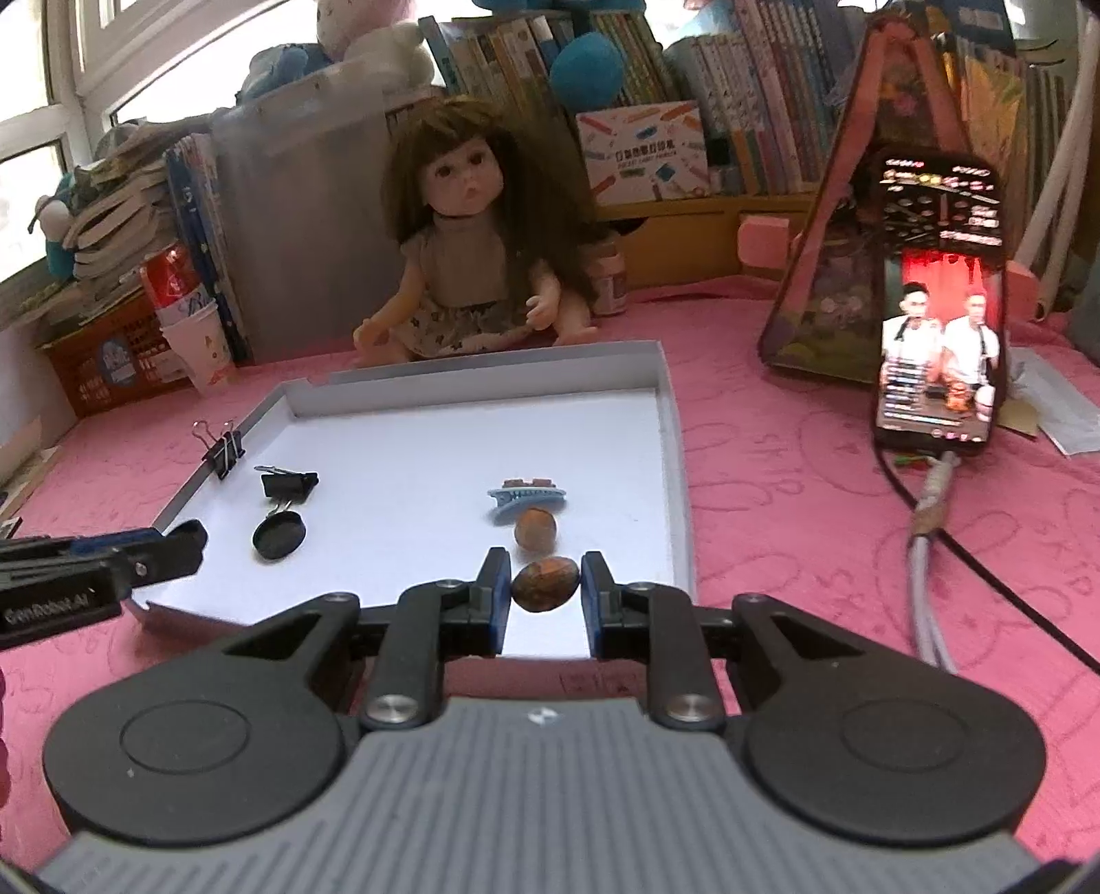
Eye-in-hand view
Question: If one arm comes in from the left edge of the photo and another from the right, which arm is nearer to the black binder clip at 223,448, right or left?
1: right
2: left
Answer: 2: left

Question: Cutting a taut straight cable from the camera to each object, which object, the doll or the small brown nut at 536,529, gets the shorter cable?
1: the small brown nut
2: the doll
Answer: 1: the small brown nut

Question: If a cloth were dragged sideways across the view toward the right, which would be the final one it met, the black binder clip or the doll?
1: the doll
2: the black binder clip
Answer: 1: the doll

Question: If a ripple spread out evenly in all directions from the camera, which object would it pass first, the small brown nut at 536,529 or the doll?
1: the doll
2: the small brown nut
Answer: 2: the small brown nut

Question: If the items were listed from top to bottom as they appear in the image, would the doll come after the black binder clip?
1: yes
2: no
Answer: 2: no

